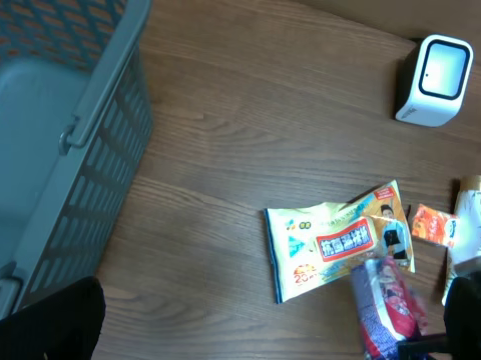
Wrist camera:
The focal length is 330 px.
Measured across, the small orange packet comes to five centimetres.
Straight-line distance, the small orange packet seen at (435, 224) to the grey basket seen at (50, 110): sixty centimetres.
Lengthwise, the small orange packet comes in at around seven centimetres.
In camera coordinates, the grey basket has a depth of forty-six centimetres.
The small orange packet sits fifty-one centimetres from the camera.
